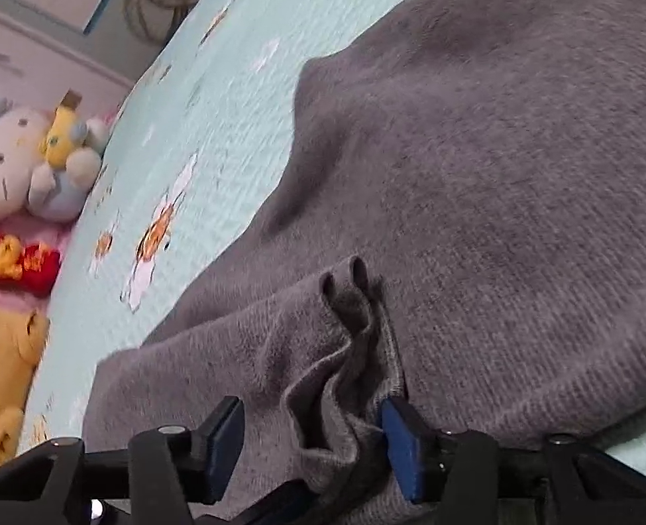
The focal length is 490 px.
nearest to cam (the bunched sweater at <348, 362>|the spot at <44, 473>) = spot at <44, 473>
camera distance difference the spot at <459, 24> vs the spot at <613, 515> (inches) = 4.7
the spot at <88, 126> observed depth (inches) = 57.2
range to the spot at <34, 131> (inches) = 55.1
